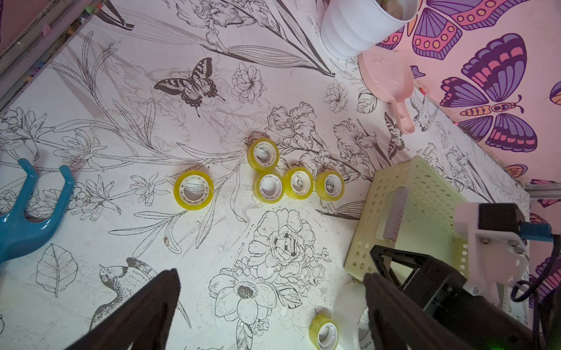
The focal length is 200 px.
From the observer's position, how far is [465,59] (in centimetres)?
40.5

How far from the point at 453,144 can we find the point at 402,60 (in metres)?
0.238

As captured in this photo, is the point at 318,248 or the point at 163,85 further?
the point at 318,248

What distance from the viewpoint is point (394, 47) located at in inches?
17.18

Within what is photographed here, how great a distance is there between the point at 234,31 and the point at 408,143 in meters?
0.409

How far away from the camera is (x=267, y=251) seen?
11.24 inches

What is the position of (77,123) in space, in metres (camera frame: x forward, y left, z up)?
(0.226, 0.222, 0.052)

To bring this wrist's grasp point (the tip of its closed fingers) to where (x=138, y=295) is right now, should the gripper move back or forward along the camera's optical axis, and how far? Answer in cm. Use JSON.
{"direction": "back", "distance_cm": 1.9}

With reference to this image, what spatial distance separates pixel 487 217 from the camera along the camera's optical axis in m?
0.181

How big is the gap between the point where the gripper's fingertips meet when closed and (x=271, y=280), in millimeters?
210

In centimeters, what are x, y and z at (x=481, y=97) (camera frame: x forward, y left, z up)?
(45.5, -48.9, 16.2)

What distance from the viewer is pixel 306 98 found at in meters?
0.350

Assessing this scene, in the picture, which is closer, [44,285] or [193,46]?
[44,285]

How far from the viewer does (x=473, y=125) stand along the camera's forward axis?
1.719ft

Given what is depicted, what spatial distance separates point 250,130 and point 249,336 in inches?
10.55

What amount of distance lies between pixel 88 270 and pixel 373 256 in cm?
33.5

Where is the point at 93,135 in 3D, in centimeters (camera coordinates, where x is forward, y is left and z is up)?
(22.9, 20.7, 3.9)

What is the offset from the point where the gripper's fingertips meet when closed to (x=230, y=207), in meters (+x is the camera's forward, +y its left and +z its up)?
(0.181, 0.058, 0.003)

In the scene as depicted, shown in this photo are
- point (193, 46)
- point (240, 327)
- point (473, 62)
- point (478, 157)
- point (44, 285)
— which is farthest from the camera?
point (478, 157)

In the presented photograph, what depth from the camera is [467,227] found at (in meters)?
0.189

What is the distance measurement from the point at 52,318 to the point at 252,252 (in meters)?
0.211

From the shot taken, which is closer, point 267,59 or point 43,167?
point 43,167

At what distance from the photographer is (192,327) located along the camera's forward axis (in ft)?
0.782

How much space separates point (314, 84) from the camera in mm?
360

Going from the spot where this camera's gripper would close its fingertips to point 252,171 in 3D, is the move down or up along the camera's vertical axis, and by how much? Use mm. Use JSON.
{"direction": "up", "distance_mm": 51}

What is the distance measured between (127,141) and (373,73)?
43.7 centimetres

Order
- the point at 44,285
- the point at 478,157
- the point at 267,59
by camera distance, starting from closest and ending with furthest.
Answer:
1. the point at 44,285
2. the point at 267,59
3. the point at 478,157
